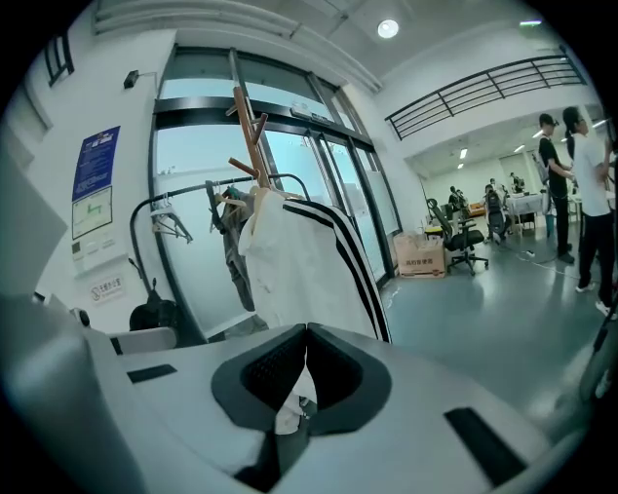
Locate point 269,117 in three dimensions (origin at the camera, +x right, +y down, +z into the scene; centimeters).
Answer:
(-43.5, -145.0, 130.9)

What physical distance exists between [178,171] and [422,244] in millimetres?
3070

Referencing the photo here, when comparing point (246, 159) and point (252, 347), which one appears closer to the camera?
point (252, 347)

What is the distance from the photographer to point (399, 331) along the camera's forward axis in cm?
117.7

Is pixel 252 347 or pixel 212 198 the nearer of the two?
pixel 252 347

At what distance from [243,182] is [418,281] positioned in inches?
97.38

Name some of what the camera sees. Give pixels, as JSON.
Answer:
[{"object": "blue poster", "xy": [94, 182]}]

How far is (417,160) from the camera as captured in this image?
308.1cm

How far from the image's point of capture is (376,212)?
2.229 meters

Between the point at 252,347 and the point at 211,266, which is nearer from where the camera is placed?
the point at 252,347

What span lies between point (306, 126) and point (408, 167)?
3029mm

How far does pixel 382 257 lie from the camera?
7.489ft

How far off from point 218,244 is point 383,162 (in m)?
3.444

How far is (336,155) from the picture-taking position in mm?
1954

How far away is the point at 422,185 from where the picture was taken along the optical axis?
10.628ft

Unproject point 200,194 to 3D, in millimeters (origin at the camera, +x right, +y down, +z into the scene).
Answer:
(-815, -400, 927)

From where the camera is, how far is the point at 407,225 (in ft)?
9.217

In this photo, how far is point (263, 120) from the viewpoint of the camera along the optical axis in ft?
1.092
